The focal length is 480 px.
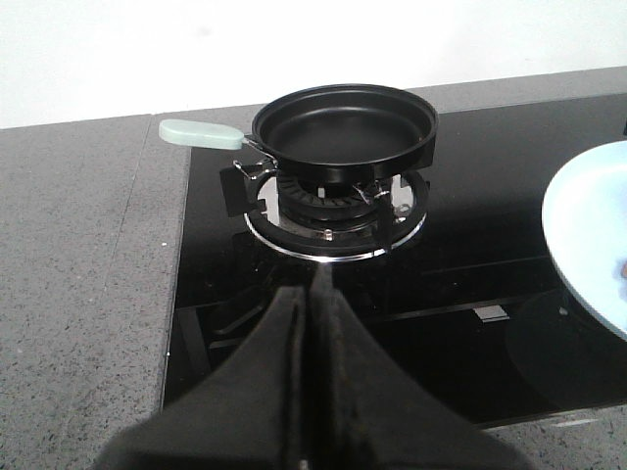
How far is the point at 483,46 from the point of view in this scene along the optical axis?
699 millimetres

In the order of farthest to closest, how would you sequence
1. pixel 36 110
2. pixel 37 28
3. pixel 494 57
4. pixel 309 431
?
pixel 494 57 → pixel 36 110 → pixel 37 28 → pixel 309 431

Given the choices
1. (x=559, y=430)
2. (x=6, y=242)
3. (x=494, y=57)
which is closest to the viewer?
(x=559, y=430)

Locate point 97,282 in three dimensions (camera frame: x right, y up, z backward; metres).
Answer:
(-0.183, -0.058, -0.408)

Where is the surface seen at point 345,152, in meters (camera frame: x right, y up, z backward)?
(0.029, 0.056, -0.444)

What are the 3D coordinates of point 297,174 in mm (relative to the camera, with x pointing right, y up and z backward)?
(-14, 31, -382)

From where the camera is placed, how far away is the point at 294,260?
410 millimetres

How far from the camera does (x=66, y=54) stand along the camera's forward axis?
0.616 metres

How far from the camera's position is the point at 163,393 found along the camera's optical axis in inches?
12.47

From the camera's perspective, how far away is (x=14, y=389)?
1.071 feet

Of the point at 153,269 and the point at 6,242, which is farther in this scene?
the point at 6,242

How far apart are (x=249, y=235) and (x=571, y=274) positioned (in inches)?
10.33

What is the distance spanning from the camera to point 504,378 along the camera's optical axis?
1.029ft

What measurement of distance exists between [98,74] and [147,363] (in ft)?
1.469

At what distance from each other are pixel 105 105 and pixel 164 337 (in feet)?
1.402

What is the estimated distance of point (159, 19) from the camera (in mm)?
609

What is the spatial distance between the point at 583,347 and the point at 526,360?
43 millimetres

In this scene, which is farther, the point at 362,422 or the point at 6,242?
the point at 6,242

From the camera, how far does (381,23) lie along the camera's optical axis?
0.655 m

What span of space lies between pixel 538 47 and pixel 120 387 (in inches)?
27.66

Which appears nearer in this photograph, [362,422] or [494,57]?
[362,422]

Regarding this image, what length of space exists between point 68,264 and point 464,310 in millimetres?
338

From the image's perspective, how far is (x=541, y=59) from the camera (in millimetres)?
726
